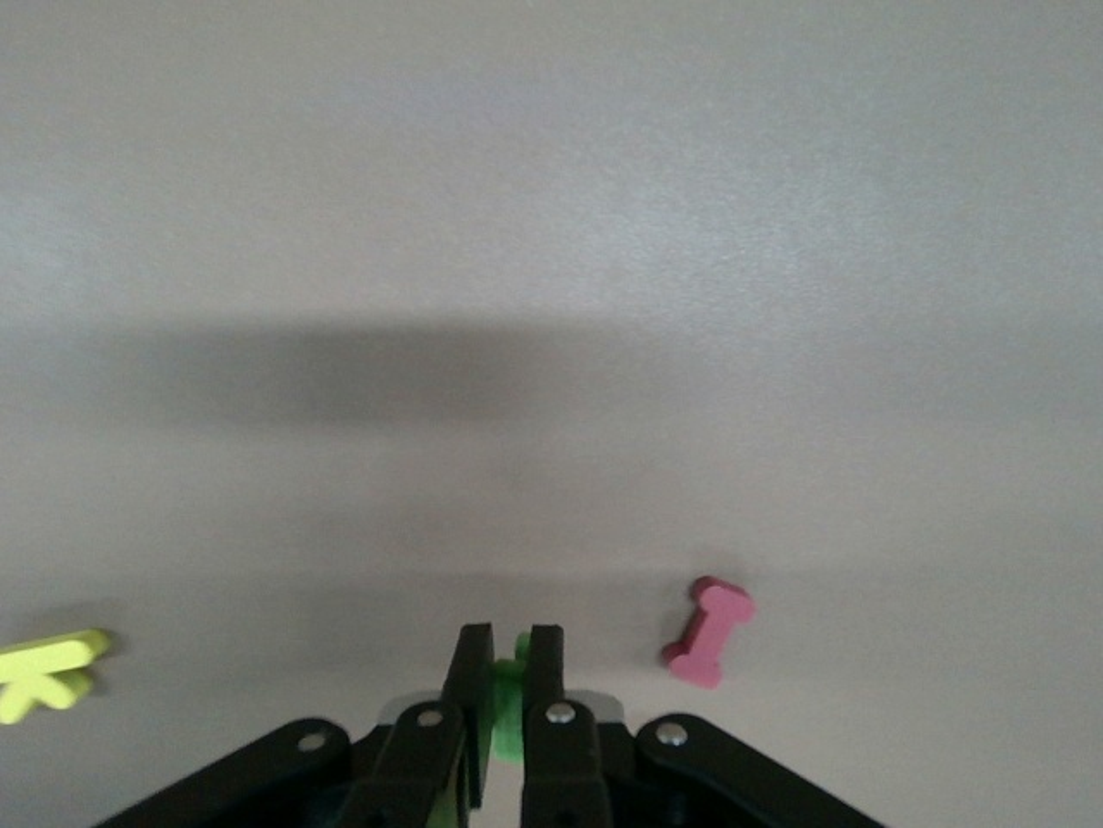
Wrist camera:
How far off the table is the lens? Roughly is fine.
The camera is at 19 cm.

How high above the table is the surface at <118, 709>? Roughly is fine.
It's 0 cm up.

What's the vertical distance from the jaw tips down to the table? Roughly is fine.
The drop is 4 cm.

